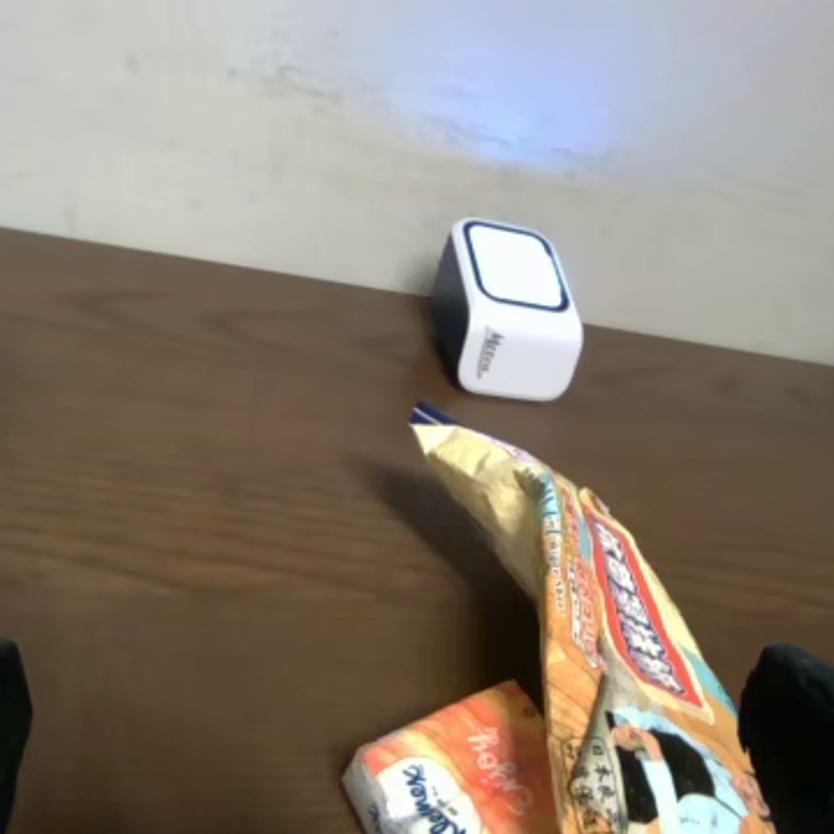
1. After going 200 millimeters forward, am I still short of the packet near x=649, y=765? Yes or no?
no
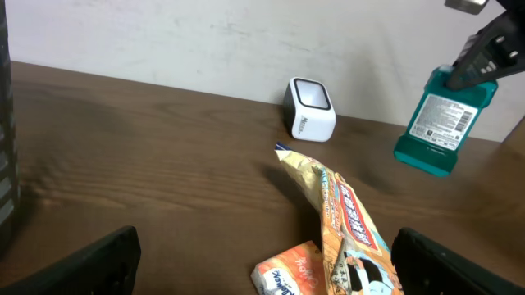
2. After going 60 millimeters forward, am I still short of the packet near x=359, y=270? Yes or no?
yes
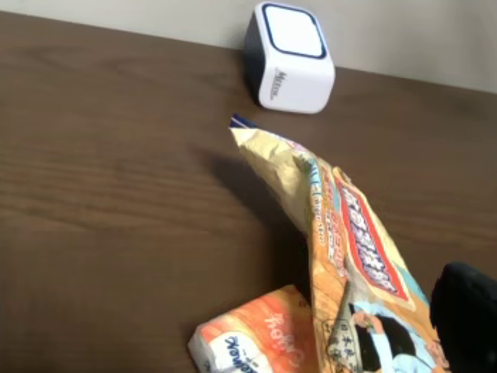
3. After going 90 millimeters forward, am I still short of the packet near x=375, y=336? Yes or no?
no
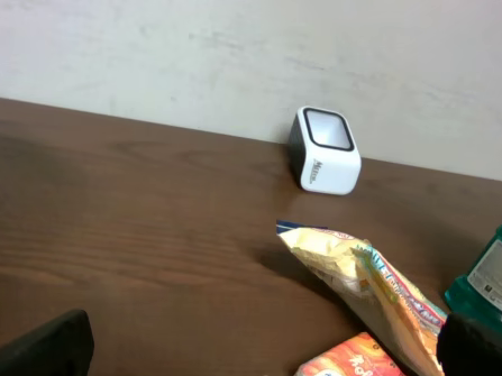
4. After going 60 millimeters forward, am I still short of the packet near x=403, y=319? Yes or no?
yes
